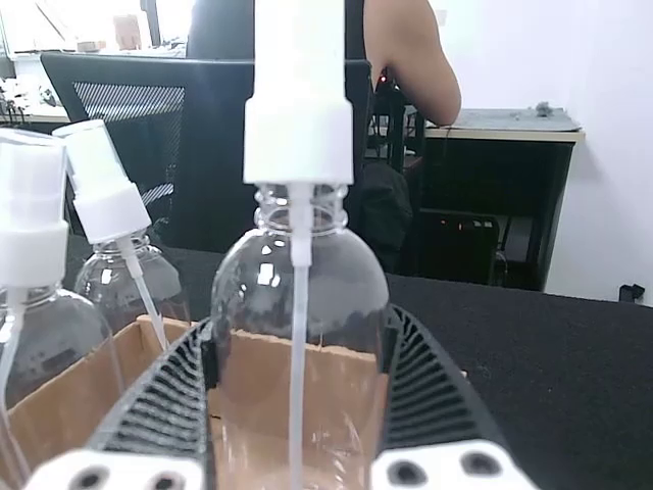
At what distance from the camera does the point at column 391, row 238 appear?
80.0cm.

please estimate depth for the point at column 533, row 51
Depth: 167.2cm.

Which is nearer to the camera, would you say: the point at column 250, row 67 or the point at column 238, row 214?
I'd say the point at column 250, row 67.

